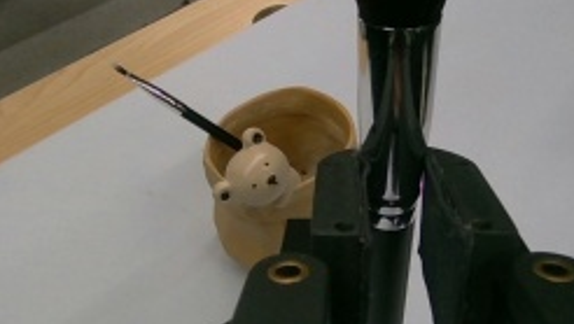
Measure the straight-line distance from the spot at pixel x=449, y=241 to the makeup brush at x=393, y=117. In cm, please. No need to be exact. Number only. -> 2
From where this photo was taken, how far away is the makeup brush at x=393, y=117? In cm, please. No need to be exact. Number only. -> 8
Which is nearer to us in this shot, the spot at pixel x=505, y=150 or the spot at pixel x=24, y=29? -> spot at pixel x=505, y=150
What is the distance between the spot at pixel x=348, y=297 and the spot at pixel x=120, y=50, measured point to point? In cm, please. No need to be exact. Number only. -> 45
Now find how far the spot at pixel x=505, y=150 is from the spot at pixel x=309, y=78. In cm, please. No need to be exact. Number only. -> 16
